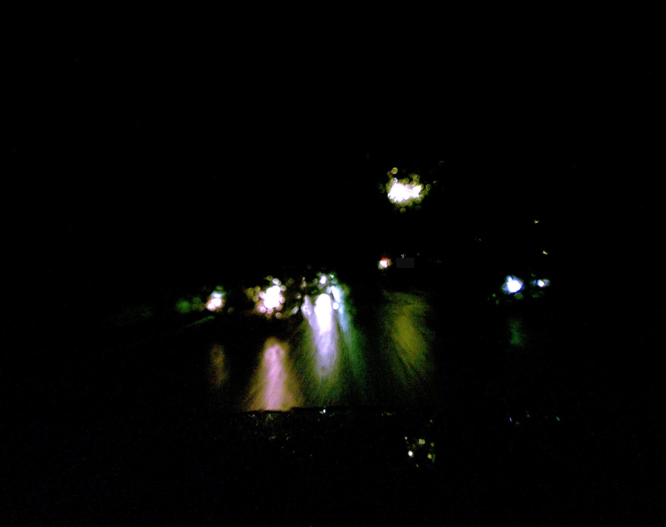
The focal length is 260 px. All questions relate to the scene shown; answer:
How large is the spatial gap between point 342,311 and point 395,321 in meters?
2.70

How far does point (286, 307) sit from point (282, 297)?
50cm

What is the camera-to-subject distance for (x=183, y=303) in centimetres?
931

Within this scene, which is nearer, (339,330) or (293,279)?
(339,330)

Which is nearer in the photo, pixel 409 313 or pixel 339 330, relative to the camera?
pixel 339 330

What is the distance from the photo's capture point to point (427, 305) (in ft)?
38.7

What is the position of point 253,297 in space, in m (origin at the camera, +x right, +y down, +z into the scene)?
(-2.07, 0.87, 7.02)

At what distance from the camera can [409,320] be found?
7.90 metres

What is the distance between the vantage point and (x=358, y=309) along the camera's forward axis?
34.2 ft

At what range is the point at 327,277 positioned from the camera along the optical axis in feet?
57.3

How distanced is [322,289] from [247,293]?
1058 centimetres

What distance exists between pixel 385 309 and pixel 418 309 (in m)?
1.24

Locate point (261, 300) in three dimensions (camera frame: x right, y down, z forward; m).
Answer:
(-1.86, 0.96, 7.03)

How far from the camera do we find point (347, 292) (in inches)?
694

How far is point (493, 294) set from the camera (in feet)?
27.7

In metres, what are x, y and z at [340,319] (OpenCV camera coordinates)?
(0.24, 1.81, 8.56)

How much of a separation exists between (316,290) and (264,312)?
33.9 ft

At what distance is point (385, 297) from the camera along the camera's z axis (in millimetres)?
14002

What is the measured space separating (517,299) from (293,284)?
748cm

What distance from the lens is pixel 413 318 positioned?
7981mm
